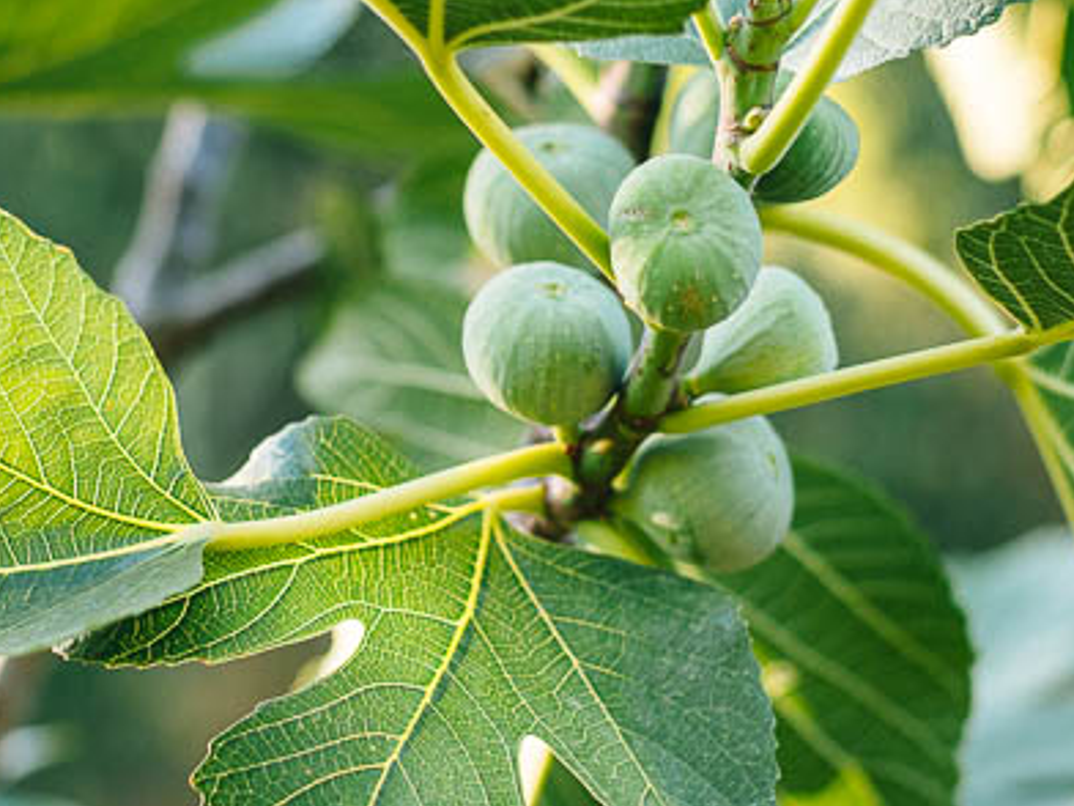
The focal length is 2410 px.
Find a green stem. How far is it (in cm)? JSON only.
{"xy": [853, 379], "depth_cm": 46.4}
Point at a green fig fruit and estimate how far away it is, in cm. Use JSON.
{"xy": [683, 242], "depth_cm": 43.7}
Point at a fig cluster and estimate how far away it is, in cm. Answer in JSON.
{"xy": [656, 316], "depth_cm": 44.3}
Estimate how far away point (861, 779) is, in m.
0.604
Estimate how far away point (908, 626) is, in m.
0.604
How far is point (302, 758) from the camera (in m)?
0.448
